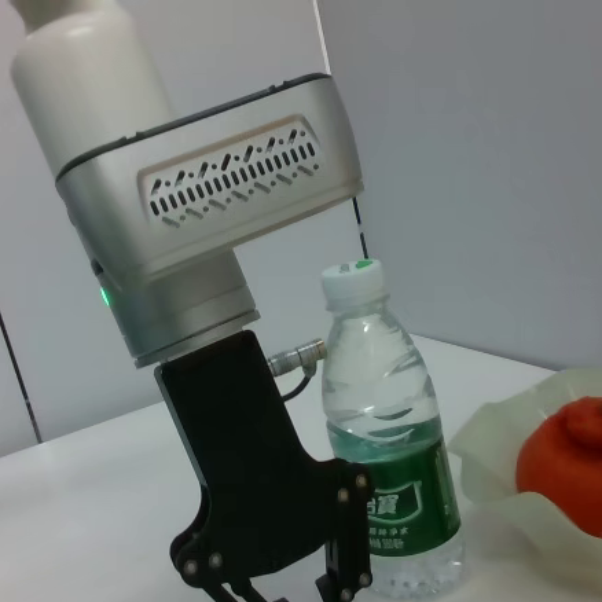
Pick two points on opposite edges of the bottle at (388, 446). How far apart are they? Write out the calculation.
Physical size ≈ 18.2 cm
Edge pixels: (352, 262), (418, 599)
Size in pixels = √((418 - 352)² + (599 - 262)²) = 343 px
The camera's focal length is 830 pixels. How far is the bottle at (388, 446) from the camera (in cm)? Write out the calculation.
Depth = focal length × physical size / size in pixels = 830 × 18.2 / 343 = 44.0 cm
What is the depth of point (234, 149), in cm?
29.0
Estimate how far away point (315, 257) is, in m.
0.948
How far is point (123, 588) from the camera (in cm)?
52.3
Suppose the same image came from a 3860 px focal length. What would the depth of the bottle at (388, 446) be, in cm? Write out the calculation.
Depth = focal length × physical size / size in pixels = 3860 × 18.2 / 343 = 204.8 cm
